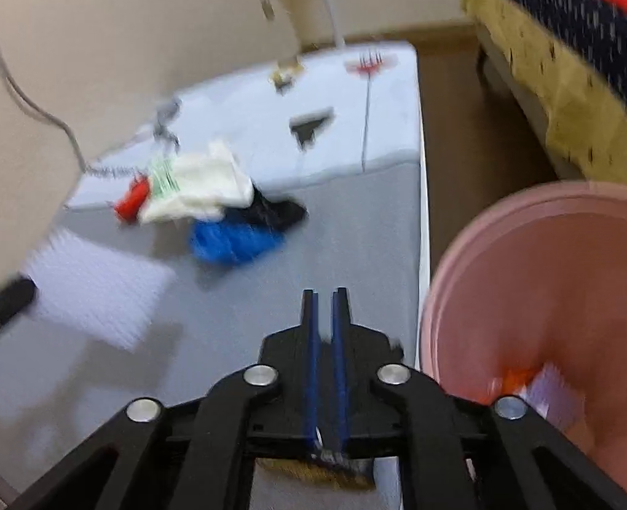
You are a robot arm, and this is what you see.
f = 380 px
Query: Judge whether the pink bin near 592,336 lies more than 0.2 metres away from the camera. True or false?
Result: true
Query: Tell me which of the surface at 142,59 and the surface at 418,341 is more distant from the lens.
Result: surface at 142,59
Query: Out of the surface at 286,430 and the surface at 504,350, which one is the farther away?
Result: surface at 504,350
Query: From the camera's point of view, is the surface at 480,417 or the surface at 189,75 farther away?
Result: surface at 189,75
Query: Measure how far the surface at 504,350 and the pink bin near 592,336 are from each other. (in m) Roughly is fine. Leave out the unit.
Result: 0.10
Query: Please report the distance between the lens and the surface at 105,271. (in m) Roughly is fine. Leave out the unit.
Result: 0.20
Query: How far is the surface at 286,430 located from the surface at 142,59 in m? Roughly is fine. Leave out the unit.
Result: 0.74
